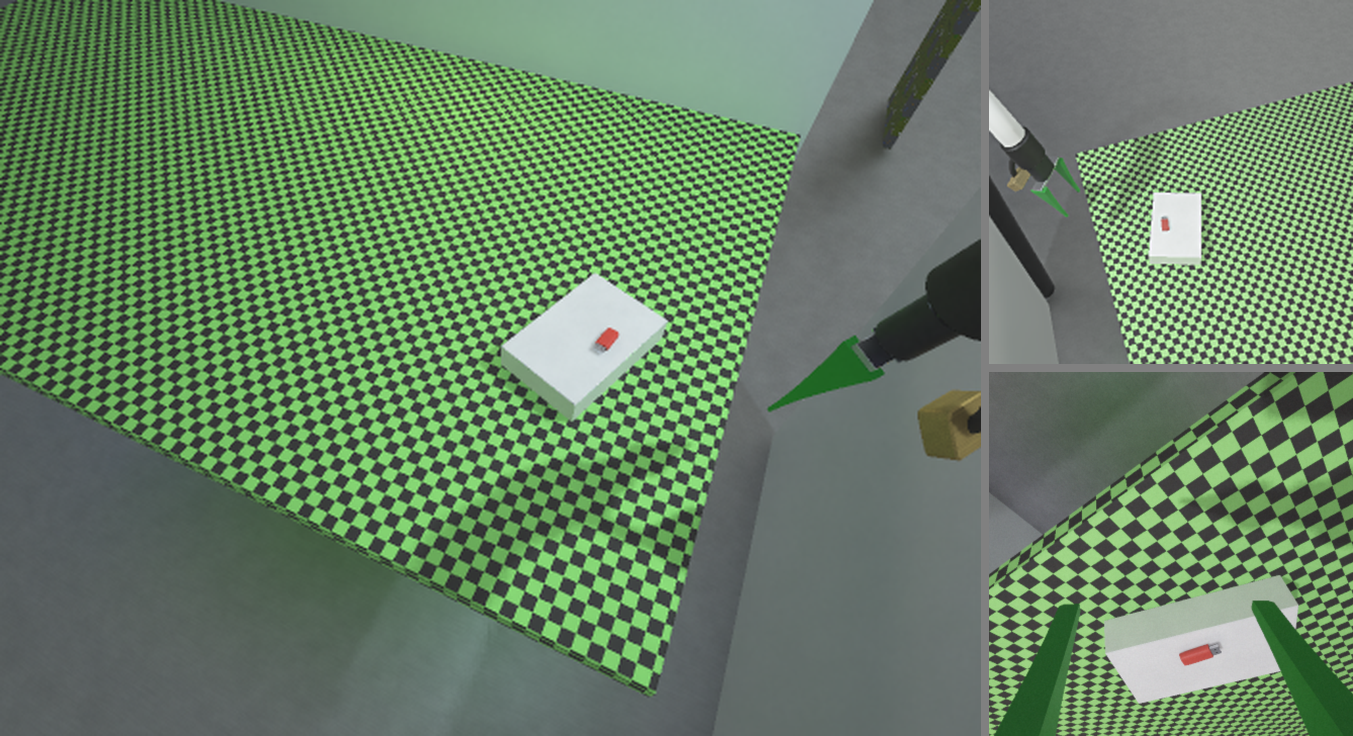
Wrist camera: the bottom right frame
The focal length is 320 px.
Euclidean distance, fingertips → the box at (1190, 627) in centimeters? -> 20.2 centimeters
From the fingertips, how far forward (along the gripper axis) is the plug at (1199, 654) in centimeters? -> 14.0 centimeters
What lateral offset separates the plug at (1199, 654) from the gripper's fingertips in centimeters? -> Right 5.2 centimeters
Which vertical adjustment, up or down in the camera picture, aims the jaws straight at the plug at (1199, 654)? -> Down
